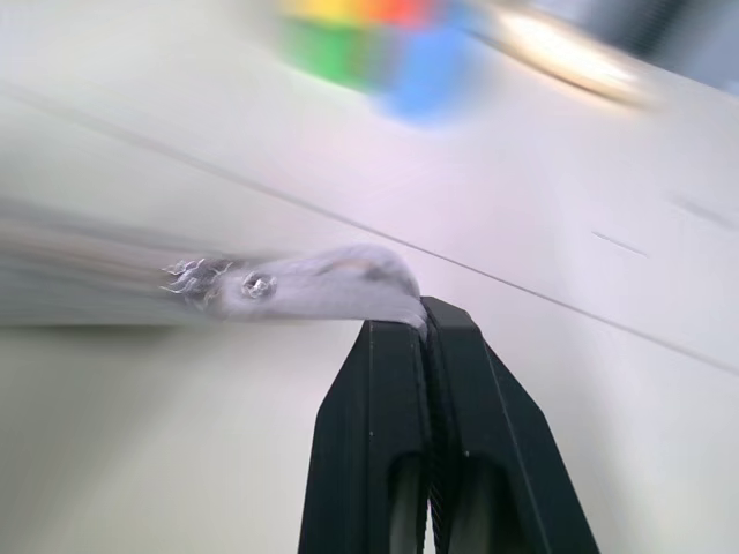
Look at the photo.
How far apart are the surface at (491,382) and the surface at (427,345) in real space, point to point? Approximately 0.5 inches
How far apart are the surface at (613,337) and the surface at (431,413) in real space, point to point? Approximately 10.0 inches
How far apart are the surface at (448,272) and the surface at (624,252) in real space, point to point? Approximately 5.9 inches
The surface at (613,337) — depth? Approximately 10.9 inches
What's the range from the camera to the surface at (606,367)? Approximately 10.3 inches
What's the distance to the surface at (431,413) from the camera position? Approximately 2.7 inches
